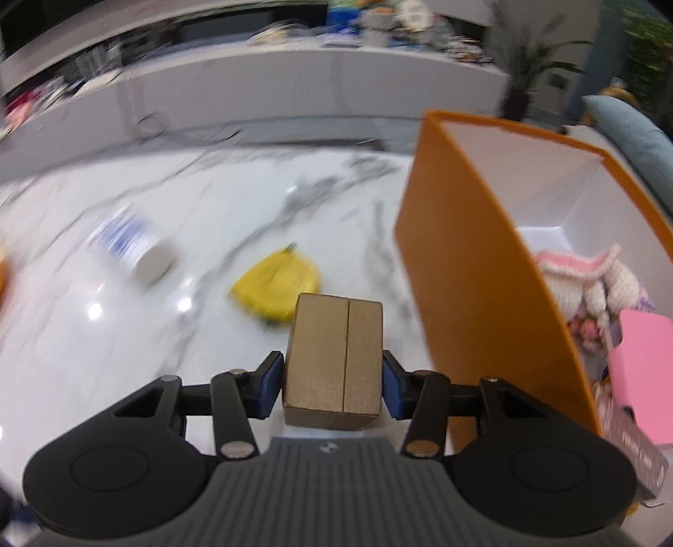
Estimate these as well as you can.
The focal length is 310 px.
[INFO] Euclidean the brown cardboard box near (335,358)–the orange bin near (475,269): 78 mm
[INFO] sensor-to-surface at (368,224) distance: 262 mm
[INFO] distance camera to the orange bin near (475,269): 136 mm
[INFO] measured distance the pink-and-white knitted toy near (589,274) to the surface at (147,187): 404 mm
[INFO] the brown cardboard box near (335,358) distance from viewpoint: 110 mm
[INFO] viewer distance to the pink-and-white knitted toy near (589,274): 162 mm
